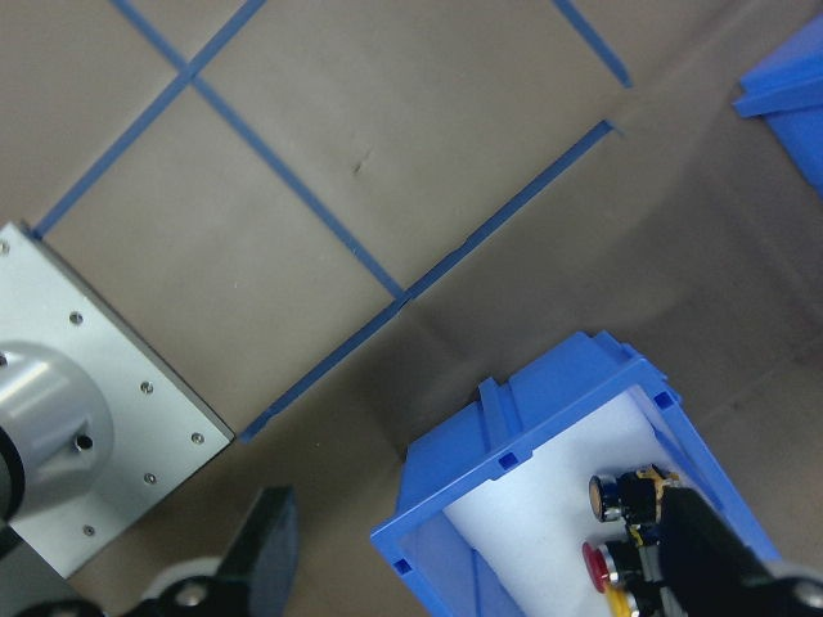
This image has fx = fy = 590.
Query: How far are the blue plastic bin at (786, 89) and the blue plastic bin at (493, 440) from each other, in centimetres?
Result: 28.9
